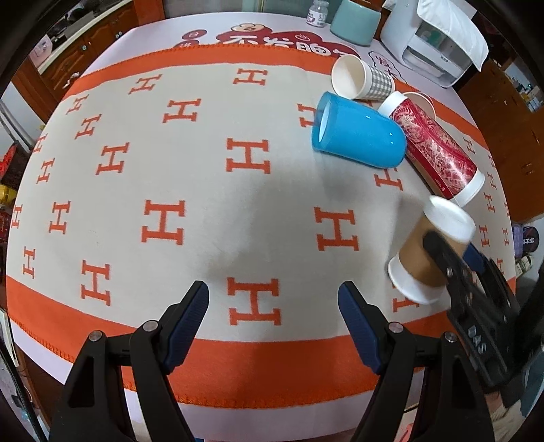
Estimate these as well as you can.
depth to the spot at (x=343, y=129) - 186 millimeters
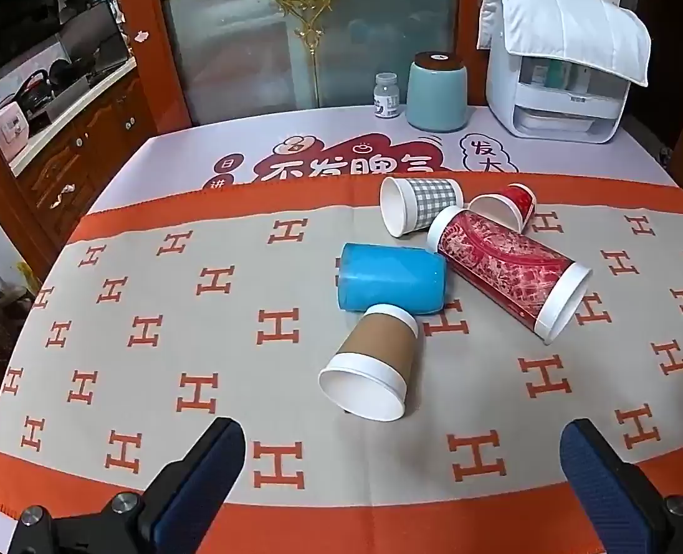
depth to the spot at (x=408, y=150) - 660 millimeters
